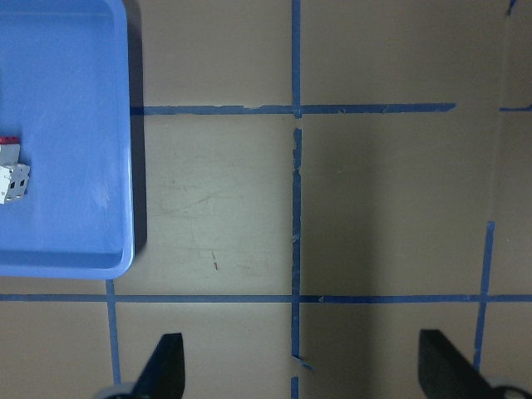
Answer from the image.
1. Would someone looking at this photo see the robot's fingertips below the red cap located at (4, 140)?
Yes.
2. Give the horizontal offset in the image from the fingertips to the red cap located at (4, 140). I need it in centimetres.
Roughly 31.5cm to the left for the red cap located at (4, 140).
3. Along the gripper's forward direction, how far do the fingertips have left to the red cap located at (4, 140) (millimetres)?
The red cap located at (4, 140): 288mm.
